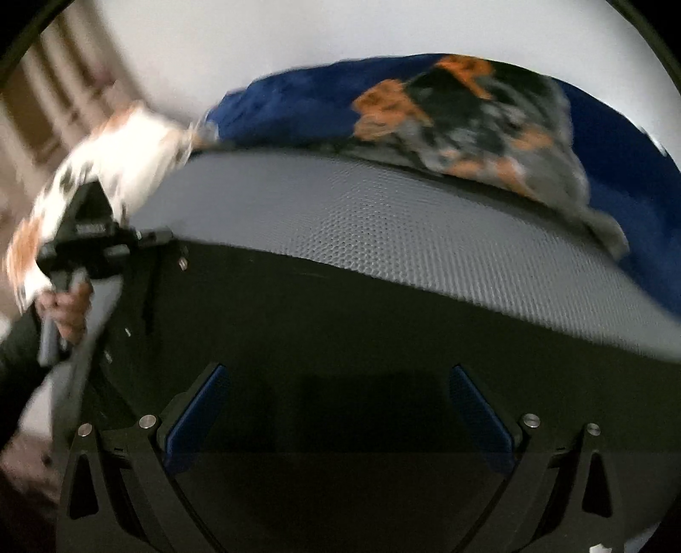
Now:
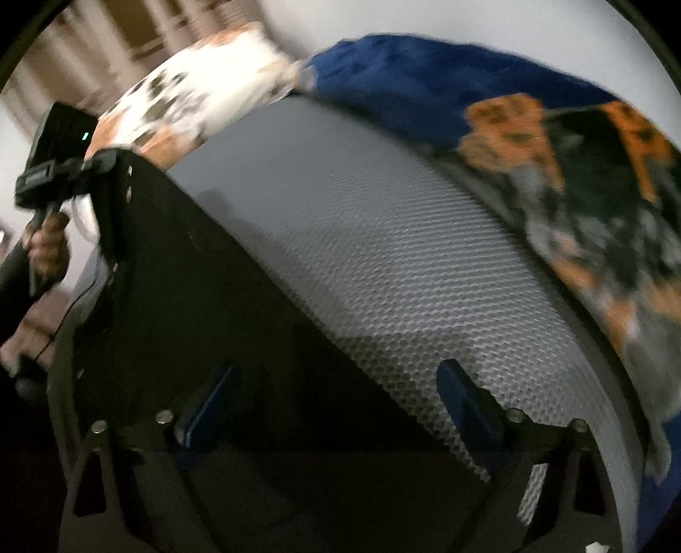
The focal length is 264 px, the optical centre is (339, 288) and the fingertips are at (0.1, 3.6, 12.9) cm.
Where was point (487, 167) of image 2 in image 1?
[379, 135]
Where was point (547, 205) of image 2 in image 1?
[427, 138]
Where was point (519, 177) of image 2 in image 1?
[402, 130]
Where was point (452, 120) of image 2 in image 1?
[345, 115]
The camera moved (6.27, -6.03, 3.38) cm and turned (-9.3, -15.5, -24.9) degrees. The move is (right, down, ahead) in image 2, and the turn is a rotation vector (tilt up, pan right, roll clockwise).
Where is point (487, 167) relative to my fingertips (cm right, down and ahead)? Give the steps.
Match in image 1: (379, 135)
Lens distortion: too large to triangulate
Depth by eye ~ 14.7 cm
Right of the camera ~ 10.3 cm
Down from the camera ~ -8.4 cm
Offset = (right, down, depth) - fingertips = (10.3, -8.4, 14.7) - (0.1, 3.6, 12.9) = (10.2, -12.0, 1.8) cm
Would closing now pinch that exact spot? no
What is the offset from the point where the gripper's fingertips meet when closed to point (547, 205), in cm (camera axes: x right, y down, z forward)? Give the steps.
Match in image 1: (427, 138)
Lens distortion: too large to triangulate
Depth by eye ~ 11.6 cm
Right of the camera ~ 12.6 cm
Down from the camera ~ -5.0 cm
Offset = (right, down, depth) - fingertips = (12.6, -5.0, 11.6) - (0.1, 3.6, 12.9) = (12.5, -8.6, -1.3) cm
Would closing now pinch that exact spot? no
